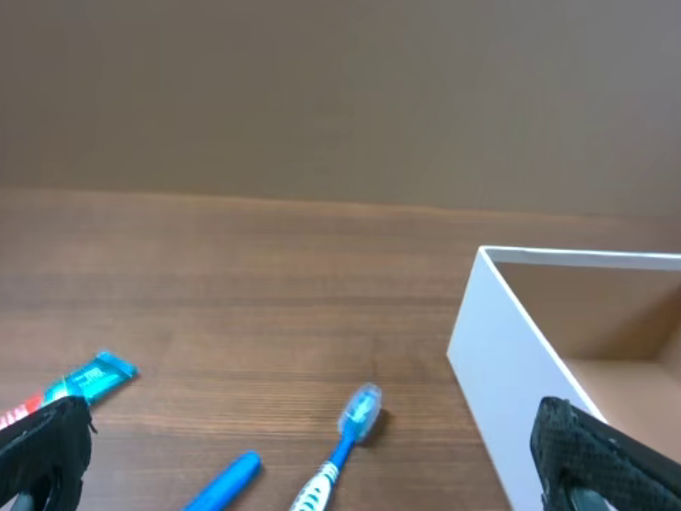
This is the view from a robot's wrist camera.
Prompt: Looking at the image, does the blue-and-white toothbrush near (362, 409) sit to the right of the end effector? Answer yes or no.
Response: yes

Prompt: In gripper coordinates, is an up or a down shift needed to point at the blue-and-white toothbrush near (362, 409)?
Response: down

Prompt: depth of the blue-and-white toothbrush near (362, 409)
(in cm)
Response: 29.3 cm

